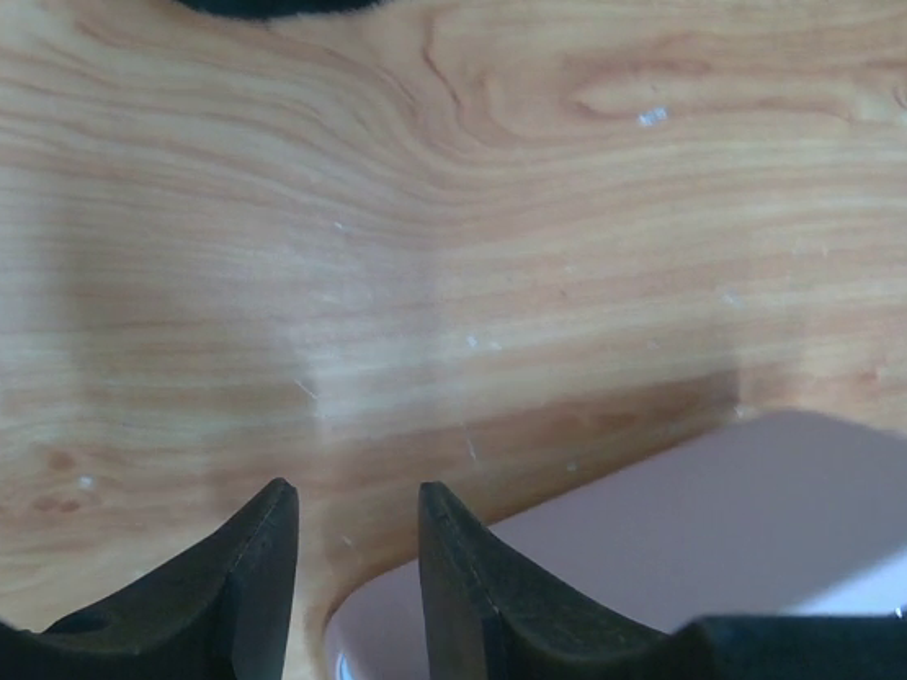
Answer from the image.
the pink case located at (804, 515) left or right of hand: right
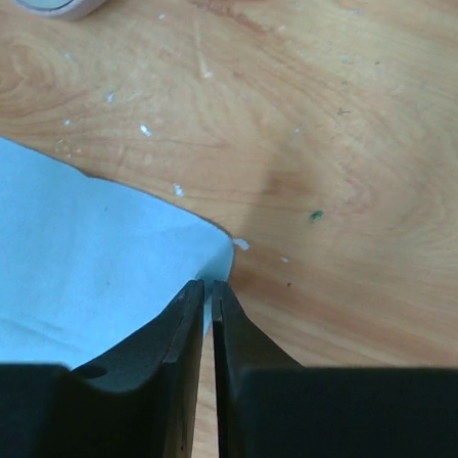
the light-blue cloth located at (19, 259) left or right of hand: left
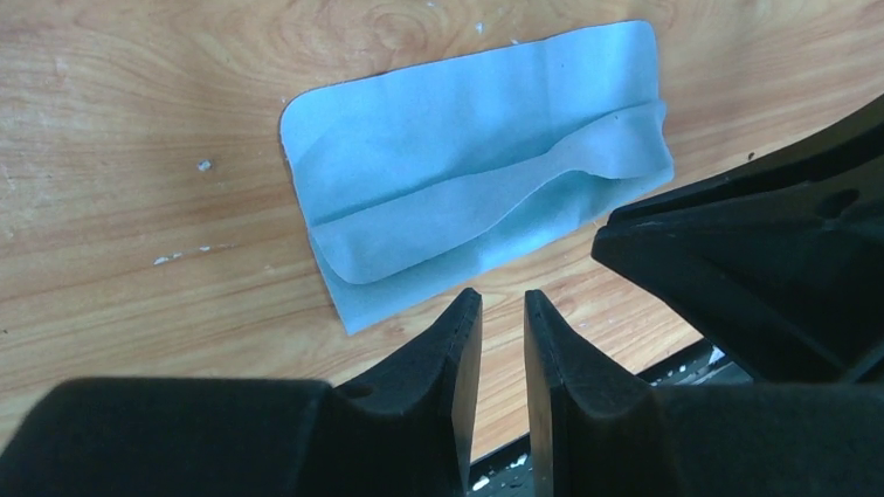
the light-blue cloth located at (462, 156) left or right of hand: left
